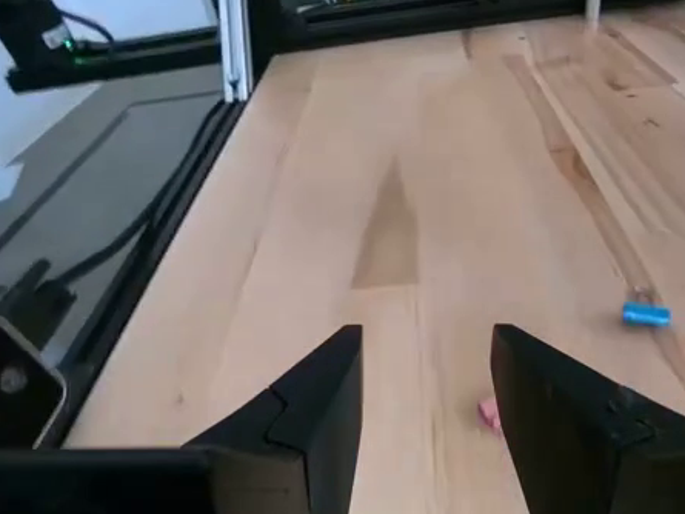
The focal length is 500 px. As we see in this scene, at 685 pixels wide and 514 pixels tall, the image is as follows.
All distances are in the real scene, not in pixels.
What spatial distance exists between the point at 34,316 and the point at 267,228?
0.370 ft

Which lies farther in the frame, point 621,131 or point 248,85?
point 248,85

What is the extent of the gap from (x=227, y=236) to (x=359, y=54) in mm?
279

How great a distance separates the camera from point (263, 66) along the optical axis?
0.489m

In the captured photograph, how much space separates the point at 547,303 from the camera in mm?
192

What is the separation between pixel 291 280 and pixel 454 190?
0.102m

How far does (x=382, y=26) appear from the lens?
0.485 m

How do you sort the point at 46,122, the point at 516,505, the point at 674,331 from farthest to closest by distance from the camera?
the point at 46,122
the point at 674,331
the point at 516,505

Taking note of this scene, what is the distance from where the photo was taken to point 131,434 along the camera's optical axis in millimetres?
186

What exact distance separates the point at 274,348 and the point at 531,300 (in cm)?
10.6

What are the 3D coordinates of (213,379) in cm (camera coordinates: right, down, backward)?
(-5.0, 4.8, -19.8)

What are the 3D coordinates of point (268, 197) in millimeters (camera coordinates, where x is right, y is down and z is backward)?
(-42, -35, -296)

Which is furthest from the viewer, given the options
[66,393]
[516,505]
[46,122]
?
[46,122]

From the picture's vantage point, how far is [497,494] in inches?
5.56

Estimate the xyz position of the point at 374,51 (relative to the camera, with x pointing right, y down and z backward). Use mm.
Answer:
(32, -194, -468)

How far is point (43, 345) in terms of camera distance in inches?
7.80

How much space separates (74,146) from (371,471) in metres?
2.979

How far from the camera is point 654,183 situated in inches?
9.30

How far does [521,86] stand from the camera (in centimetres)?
35.1

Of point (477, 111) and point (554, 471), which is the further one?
point (477, 111)

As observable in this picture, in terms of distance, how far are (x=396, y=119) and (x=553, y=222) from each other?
15.5 centimetres

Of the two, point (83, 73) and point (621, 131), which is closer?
point (621, 131)

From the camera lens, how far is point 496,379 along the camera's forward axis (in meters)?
0.096
